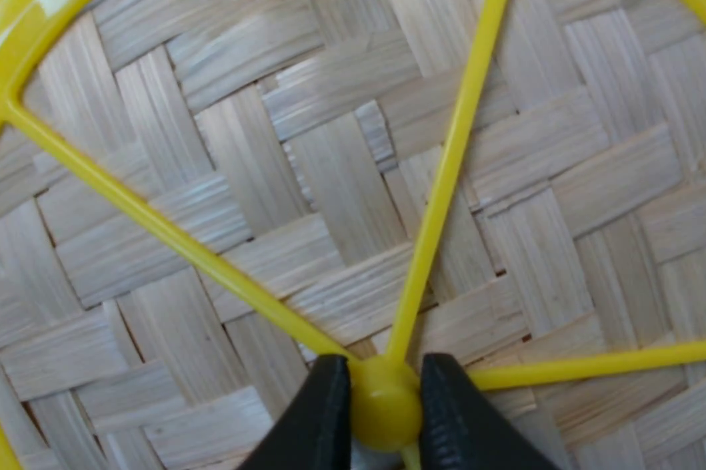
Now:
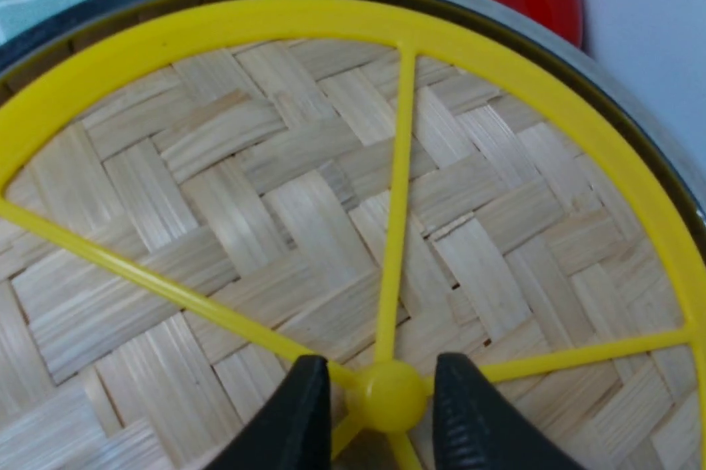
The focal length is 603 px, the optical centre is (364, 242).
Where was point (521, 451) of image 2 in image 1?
on the gripper
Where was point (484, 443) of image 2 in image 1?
on the gripper
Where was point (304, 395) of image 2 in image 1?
on the gripper
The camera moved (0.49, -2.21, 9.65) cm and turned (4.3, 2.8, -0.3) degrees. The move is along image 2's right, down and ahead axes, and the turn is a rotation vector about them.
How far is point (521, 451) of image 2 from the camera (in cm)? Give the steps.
In image 1: it moves with the camera, so can't triangulate
Depth ~ 8.0 cm
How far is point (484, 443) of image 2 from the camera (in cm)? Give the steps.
In image 1: it moves with the camera, so can't triangulate
Depth ~ 8.4 cm
